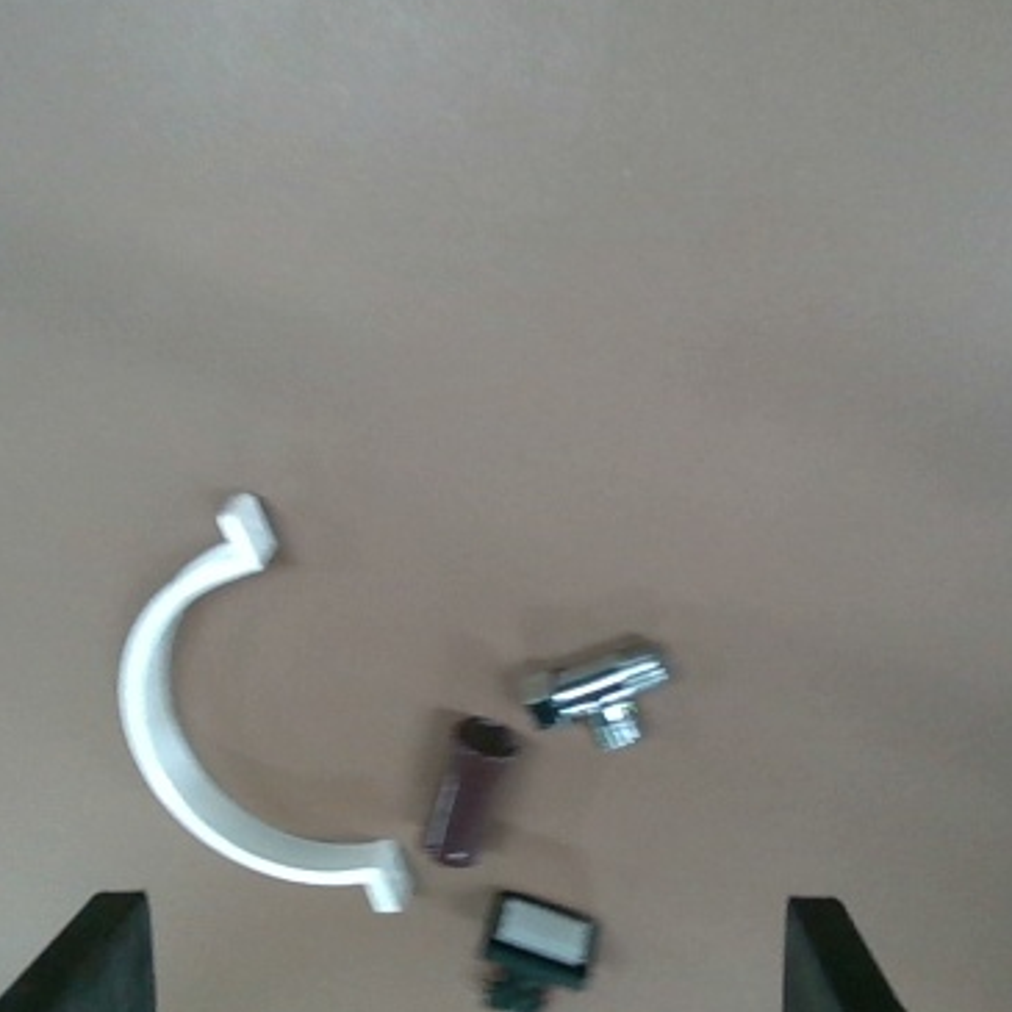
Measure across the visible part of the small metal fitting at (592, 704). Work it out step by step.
Real size ≈ 5.9 cm
Edges: (539, 723), (670, 677)
Size in the image = √((670 - 539)² + (723 - 677)²) = 139 px
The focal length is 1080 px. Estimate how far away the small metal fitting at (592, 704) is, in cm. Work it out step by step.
Depth = focal length × real size / size in the image = 1080 × 5.9 / 139 = 45.8 cm
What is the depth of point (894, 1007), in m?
0.119
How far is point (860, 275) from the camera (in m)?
0.398
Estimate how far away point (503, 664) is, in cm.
46.9
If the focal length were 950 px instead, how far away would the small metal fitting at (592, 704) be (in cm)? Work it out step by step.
Depth = focal length × real size / size in the image = 950 × 5.9 / 139 = 40.3 cm
